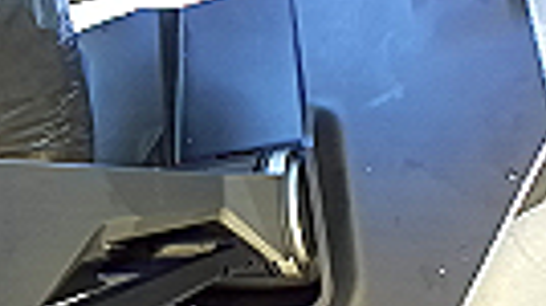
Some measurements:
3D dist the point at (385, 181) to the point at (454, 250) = 9.0 centimeters
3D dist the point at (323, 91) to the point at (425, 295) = 23.2 centimeters
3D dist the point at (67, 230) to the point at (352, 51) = 35.1 centimeters
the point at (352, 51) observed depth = 41.7 centimeters
